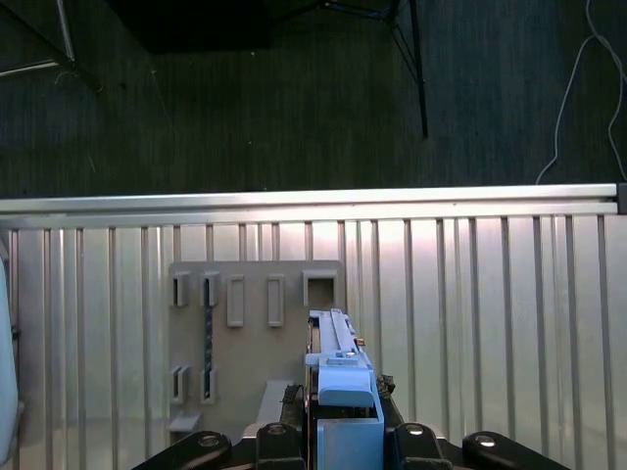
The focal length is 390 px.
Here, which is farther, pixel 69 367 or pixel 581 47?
pixel 581 47

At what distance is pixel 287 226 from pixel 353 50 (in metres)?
1.056

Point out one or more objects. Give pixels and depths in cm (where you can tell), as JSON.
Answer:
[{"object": "rack", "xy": [256, 322], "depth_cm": 45.3}, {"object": "counter", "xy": [489, 312], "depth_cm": 46.5}, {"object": "disk", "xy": [339, 358]}]

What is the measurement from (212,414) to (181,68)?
3.927 feet

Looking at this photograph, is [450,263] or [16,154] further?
[16,154]

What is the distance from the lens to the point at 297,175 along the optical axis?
1285 millimetres

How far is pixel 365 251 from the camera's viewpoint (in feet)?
1.535

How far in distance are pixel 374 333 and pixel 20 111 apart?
1.452m

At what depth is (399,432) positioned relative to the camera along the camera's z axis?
0.364 feet

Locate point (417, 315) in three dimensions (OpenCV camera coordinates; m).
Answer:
(0.125, 0.092, 0.465)

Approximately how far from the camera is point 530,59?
1.319m

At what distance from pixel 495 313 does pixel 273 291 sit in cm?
26.8

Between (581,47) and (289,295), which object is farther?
(581,47)

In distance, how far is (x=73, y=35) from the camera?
1296 mm

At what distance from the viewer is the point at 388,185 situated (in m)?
1.289

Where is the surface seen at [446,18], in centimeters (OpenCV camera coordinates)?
(45.5, -76.3, 132.0)

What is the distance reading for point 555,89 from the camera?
131.5 centimetres

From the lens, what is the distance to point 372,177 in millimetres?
1288
